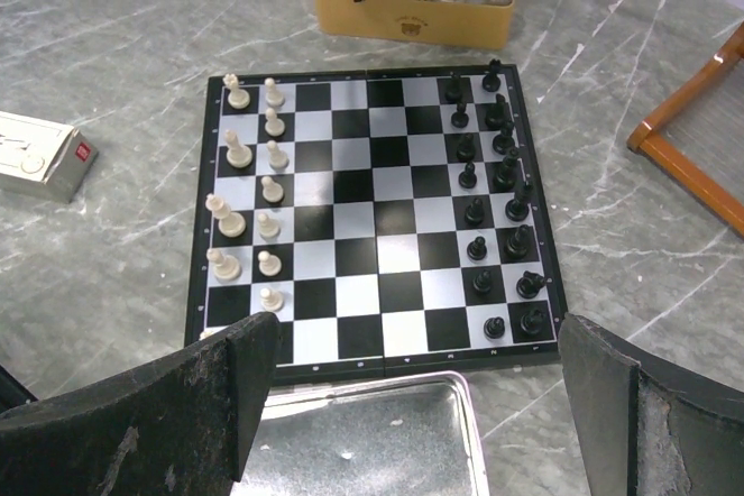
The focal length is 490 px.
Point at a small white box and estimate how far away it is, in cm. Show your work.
Position in the image: (19, 154)
Opposite edges: (11, 190), (26, 117)
Apparent size = sqrt((26 - 11)**2 + (190 - 117)**2) = 75 px
Physical size ~ 6.0 cm
Distance = focal length * physical size / apparent size = 490 * 6.0 / 75 = 39.2 cm
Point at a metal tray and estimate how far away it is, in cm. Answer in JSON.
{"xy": [366, 470], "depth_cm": 33.4}
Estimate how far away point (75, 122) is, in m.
0.429
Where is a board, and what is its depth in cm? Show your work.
Position in the image: (386, 313)
Opposite edges: (195, 234), (547, 214)
Apparent size = sqrt((547 - 195)**2 + (234 - 214)**2) = 353 px
Physical size ~ 28.1 cm
Distance = focal length * physical size / apparent size = 490 * 28.1 / 353 = 39.0 cm
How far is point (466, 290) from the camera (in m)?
0.372
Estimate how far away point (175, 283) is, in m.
0.379
